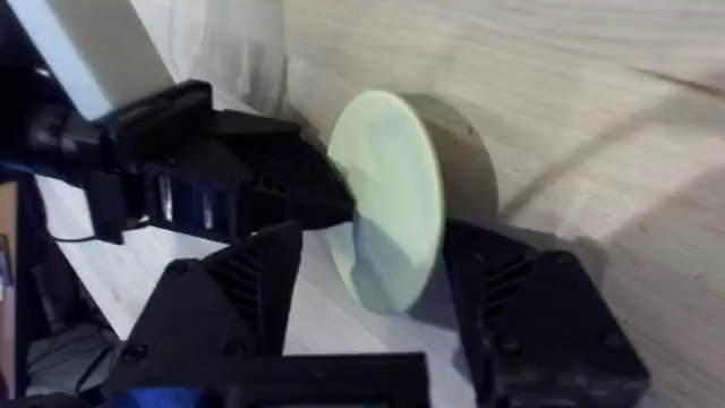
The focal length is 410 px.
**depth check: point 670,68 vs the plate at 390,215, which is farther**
the plate at 390,215

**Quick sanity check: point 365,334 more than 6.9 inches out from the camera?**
yes

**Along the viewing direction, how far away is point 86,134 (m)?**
0.192 metres

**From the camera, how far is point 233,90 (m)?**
0.323 metres

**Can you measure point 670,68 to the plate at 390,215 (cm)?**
12.8 centimetres

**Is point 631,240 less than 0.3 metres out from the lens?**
yes

